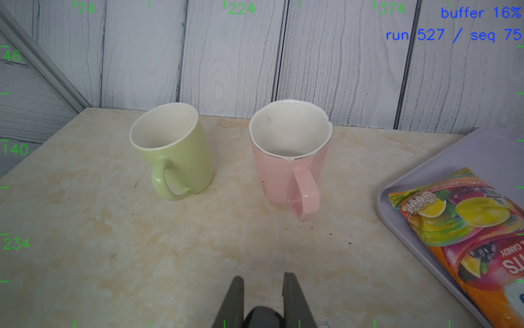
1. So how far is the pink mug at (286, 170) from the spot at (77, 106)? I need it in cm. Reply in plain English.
The estimated distance from the spot at (77, 106) to the pink mug at (286, 170) is 57.8 cm.
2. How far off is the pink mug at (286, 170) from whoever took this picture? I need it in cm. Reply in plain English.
Looking through the camera, the pink mug at (286, 170) is about 17.0 cm away.
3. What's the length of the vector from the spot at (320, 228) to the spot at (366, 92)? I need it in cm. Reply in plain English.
The spot at (320, 228) and the spot at (366, 92) are 23.3 cm apart.
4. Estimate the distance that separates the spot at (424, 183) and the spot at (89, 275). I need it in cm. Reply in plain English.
Taking depth into account, the spot at (424, 183) and the spot at (89, 275) are 44.7 cm apart.
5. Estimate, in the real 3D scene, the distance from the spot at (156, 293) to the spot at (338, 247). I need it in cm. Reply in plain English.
The Euclidean distance from the spot at (156, 293) to the spot at (338, 247) measures 21.6 cm.
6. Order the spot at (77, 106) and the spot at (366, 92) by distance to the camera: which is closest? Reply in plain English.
When the spot at (77, 106) and the spot at (366, 92) are compared by distance to the camera, the closer is the spot at (366, 92).
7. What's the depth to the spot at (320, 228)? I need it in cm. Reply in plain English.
In this image, the depth of the spot at (320, 228) is roughly 23.1 cm.
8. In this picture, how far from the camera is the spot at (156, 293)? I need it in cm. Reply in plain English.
The distance from the camera to the spot at (156, 293) is 20.8 cm.
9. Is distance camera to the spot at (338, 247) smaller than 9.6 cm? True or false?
False.
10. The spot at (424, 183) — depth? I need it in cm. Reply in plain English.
The spot at (424, 183) lies at roughly 24.9 cm from the camera.
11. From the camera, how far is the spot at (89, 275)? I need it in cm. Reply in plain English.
The z-distance from the camera to the spot at (89, 275) is 22.7 cm.
